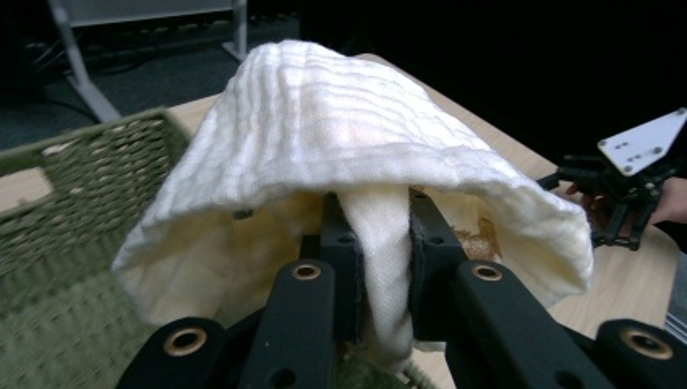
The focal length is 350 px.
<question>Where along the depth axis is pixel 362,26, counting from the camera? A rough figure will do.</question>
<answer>146 cm</answer>
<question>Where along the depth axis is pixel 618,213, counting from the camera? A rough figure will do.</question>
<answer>41 cm</answer>
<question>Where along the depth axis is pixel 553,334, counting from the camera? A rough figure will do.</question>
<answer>5 cm</answer>
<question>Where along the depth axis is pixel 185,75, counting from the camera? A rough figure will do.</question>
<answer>171 cm</answer>
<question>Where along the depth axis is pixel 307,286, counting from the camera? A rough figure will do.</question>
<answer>7 cm</answer>
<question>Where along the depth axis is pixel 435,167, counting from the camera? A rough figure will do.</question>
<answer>8 cm</answer>
